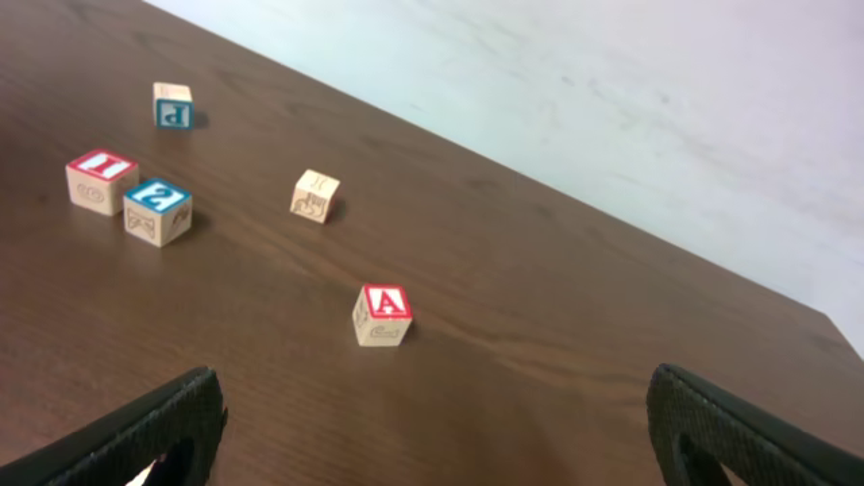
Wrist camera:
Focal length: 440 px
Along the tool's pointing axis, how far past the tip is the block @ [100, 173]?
206mm
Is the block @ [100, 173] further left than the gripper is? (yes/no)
Yes
